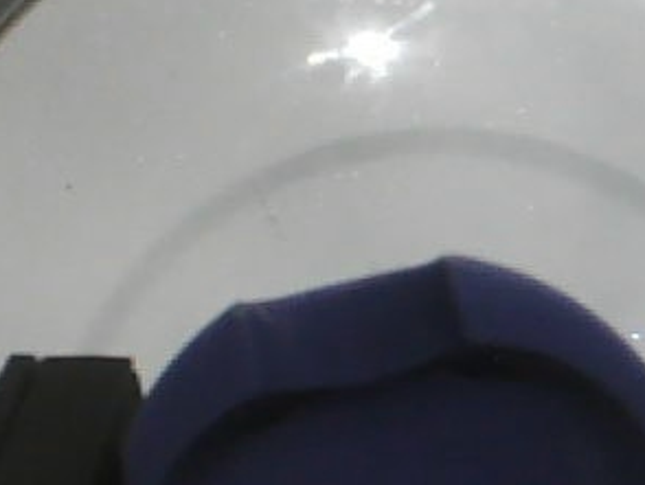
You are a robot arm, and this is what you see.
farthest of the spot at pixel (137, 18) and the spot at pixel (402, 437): spot at pixel (137, 18)
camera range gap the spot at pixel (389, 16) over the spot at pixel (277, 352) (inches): 5
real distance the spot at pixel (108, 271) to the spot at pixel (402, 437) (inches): 6
